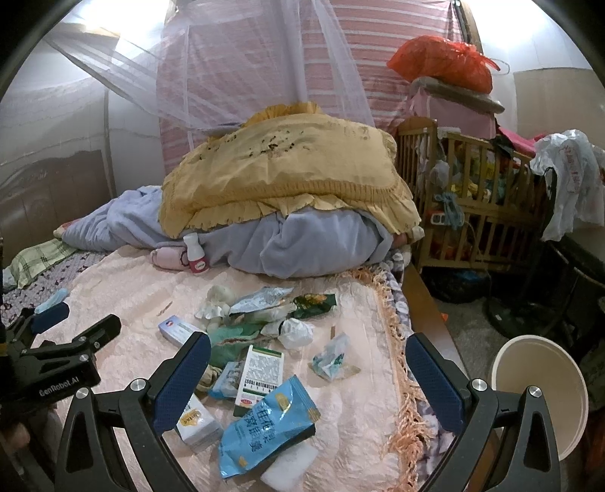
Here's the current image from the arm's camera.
How far does the spot at (304, 347) sit from the spot at (168, 337) in millimeters?
258 millimeters

Would you say the spot at (304, 347) sits under 230 millimeters away from the camera? Return a boolean.
false

Q: distance between the spot at (444, 105) and the spot at (332, 274) in millimeters?
1126 millimeters

Calculate the distance from the spot at (332, 78) to the spot at (231, 240). [millimeters]
602 millimeters

I want the one farther from the camera, the spot at (332, 78) or the spot at (168, 337).
the spot at (332, 78)

I wonder if the spot at (350, 297) is further away from the camera than the spot at (332, 274). Return a boolean.
false

How far from the camera would you say the spot at (231, 240) is in millimeters?
515 millimeters

Depth estimate for the spot at (444, 105), please. [millimeters]
821 millimeters

